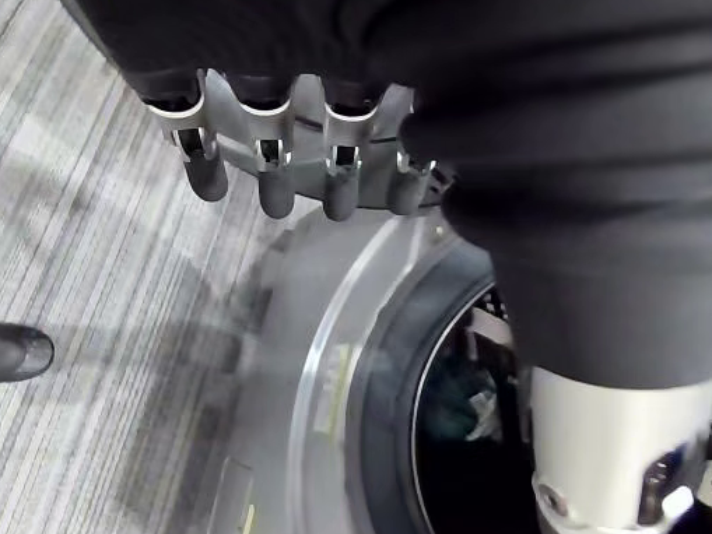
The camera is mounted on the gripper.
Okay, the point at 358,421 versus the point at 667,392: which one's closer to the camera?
The point at 667,392 is closer.
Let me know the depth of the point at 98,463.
The camera is 21.6 inches from the point at 98,463.
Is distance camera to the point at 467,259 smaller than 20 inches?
yes
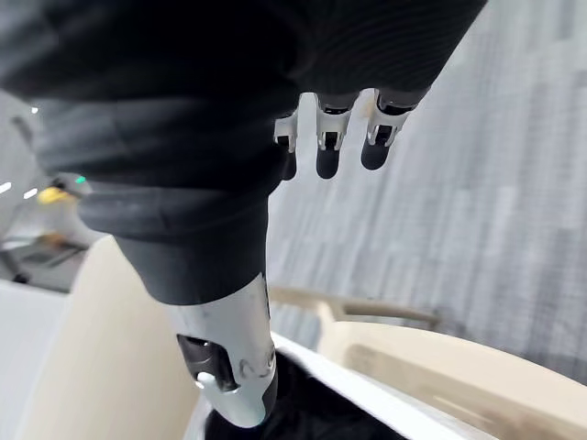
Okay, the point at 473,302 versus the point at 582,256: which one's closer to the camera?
The point at 582,256 is closer.
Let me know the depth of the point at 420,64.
The camera is 2.4 inches from the point at 420,64.
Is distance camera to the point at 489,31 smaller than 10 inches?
no
